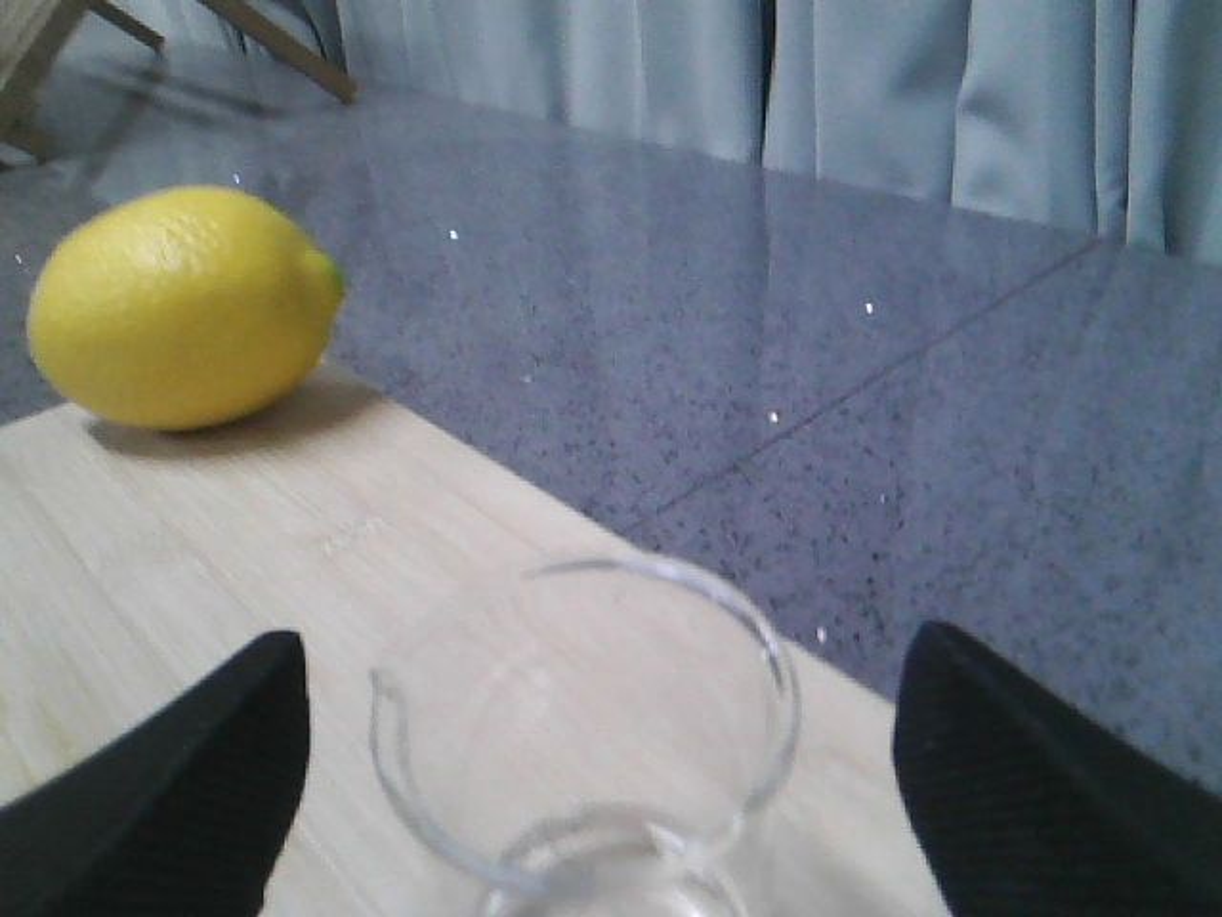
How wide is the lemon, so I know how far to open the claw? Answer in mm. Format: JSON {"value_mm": 76}
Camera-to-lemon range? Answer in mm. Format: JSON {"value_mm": 243}
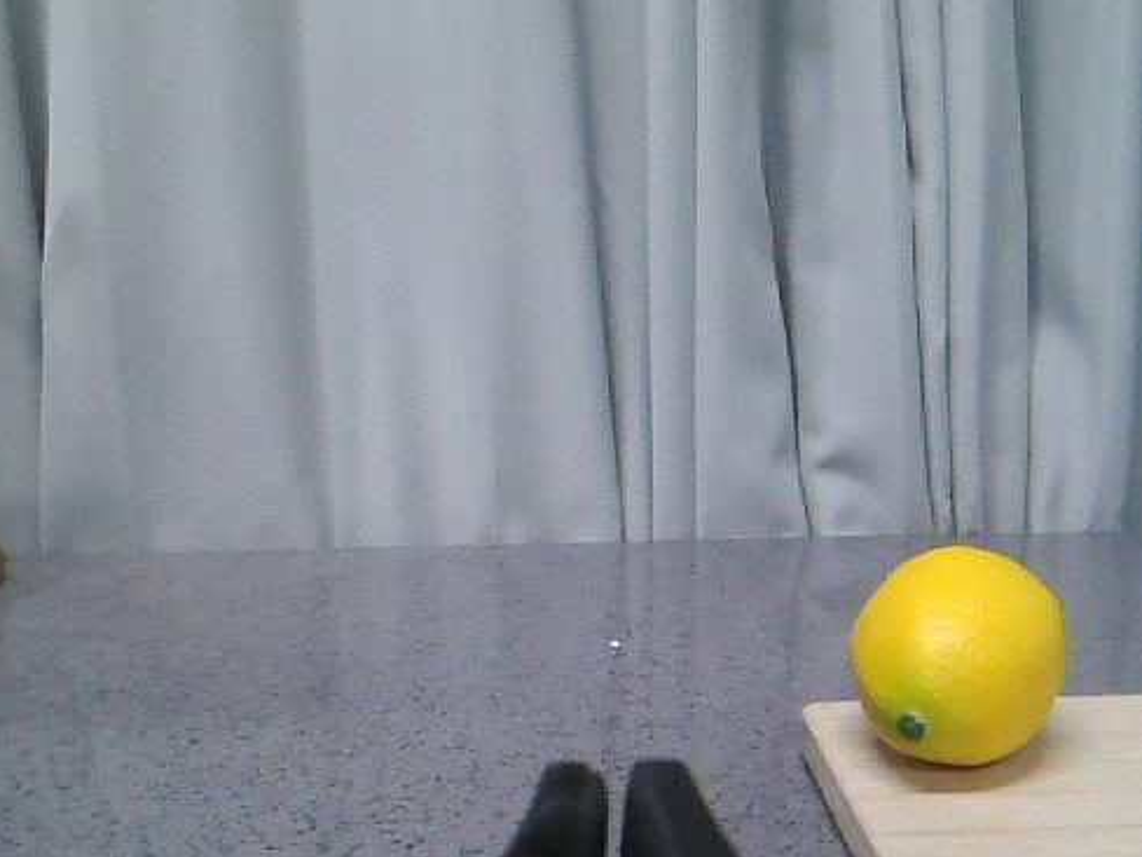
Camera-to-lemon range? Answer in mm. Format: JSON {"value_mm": 350}
